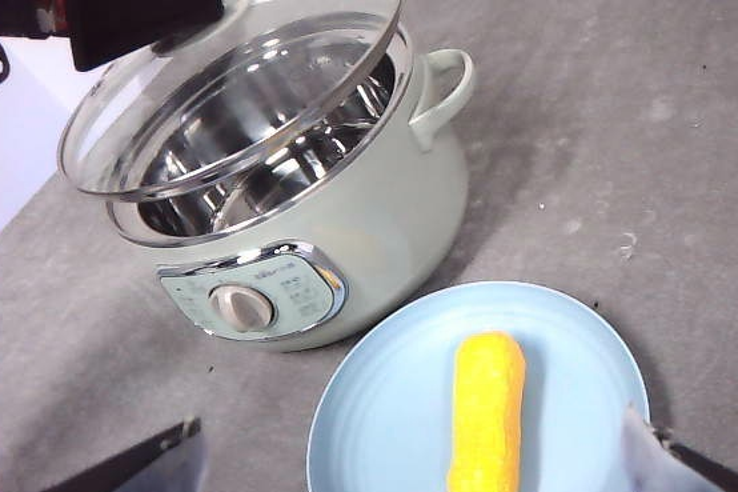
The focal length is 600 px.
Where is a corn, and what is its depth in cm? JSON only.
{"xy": [489, 360], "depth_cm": 33.9}
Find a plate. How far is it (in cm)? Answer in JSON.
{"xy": [378, 450], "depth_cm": 37.4}
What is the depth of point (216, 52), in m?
0.478
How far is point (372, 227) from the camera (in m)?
0.367
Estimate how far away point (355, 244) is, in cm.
36.5
